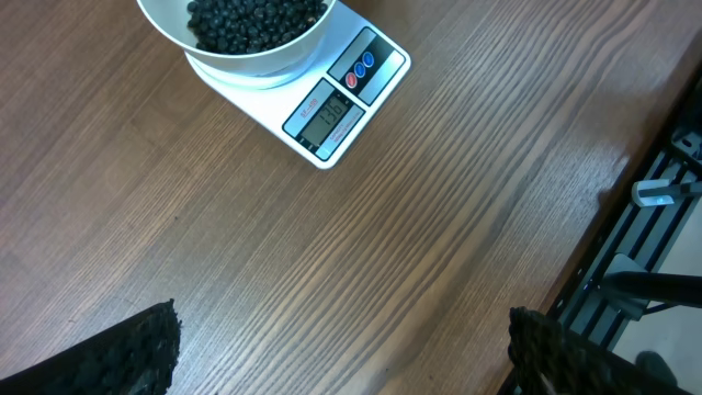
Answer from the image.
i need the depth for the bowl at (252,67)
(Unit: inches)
About 11.2 inches.

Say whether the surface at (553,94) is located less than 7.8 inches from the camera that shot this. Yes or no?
No.

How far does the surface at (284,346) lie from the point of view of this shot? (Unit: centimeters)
That's 33.5 centimeters.

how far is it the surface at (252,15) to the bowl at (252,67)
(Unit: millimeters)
roughly 67 millimeters

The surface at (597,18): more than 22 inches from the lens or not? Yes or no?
No.

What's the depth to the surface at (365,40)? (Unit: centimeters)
The depth is 36.0 centimeters.

